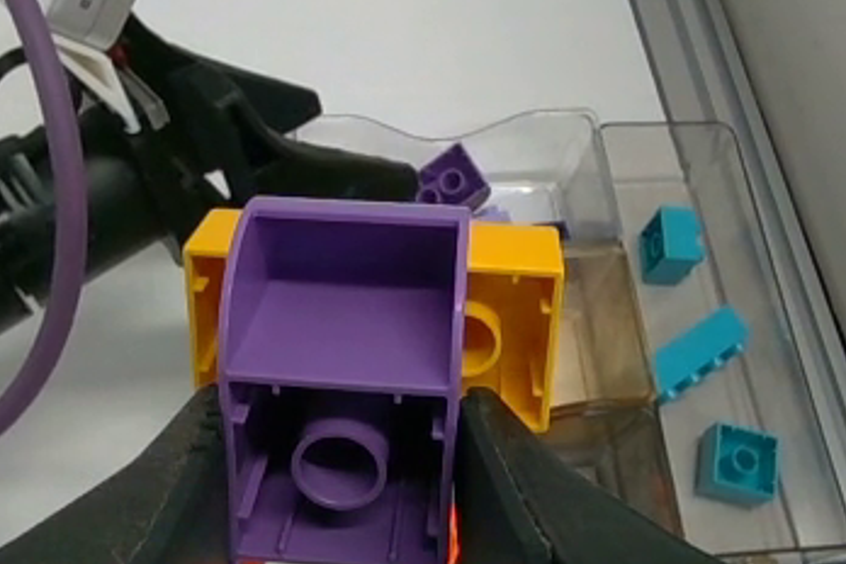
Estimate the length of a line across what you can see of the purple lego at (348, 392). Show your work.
Real span ≈ 3.1 cm
Endpoints: (218, 386), (459, 398)
Apparent span = √((459 − 218)² + (398 − 386)²) = 241 px
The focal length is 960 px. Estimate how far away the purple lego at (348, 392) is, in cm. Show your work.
Depth = focal length × real span ÷ apparent span = 960 × 3.1 ÷ 241 = 12.3 cm
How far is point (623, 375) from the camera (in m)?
0.461
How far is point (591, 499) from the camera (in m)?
0.096
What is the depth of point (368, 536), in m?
0.136
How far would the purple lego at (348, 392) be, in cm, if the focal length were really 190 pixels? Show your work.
Depth = focal length × real span ÷ apparent span = 190 × 3.1 ÷ 241 = 2.4 cm
